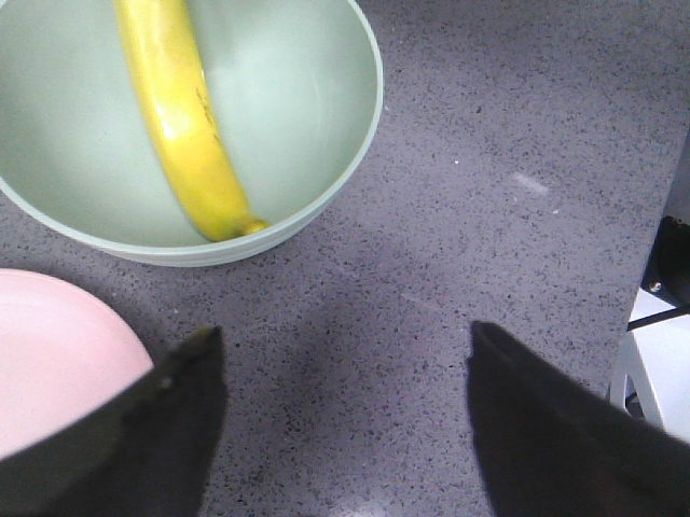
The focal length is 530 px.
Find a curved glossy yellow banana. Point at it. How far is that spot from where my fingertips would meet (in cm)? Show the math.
Where the fingertips would meet: at (343, 388), depth ≈ 11.6 cm
Curved glossy yellow banana: at (156, 31), depth ≈ 28.2 cm
Ahead = object depth - fingertip depth = 28.2 - 11.6 = 16.6 cm
Right of the fingertips ≈ -9.9 cm
Down from the fingertips ≈ -14.1 cm
Straight-line distance = √(ahead² + right² + down²) = √(16.6² + (-9.9)² + (-14.1)²) = 23.9 cm
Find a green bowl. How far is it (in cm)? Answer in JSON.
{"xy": [293, 67], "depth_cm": 34.0}
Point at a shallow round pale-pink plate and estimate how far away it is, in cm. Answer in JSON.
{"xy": [70, 354], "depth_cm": 28.7}
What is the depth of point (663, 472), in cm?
6.0
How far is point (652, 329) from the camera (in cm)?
51.8
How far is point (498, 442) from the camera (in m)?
0.10
